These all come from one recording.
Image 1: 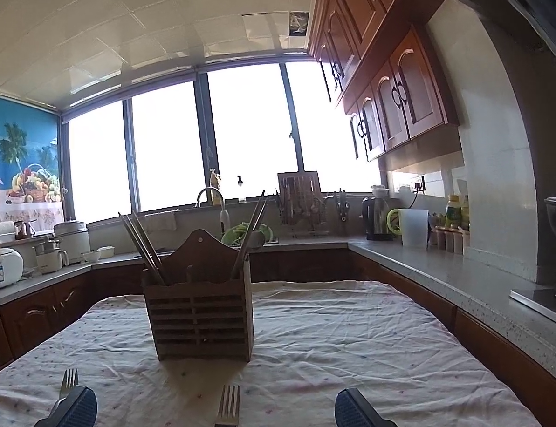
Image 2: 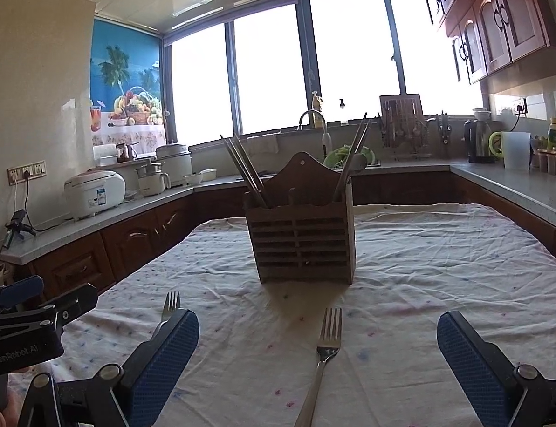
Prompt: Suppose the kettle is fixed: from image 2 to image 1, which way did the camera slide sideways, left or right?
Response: Right

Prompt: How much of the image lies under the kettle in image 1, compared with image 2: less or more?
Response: Less

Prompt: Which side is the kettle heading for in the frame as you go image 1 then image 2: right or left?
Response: Right

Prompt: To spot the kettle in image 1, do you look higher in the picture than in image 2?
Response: No

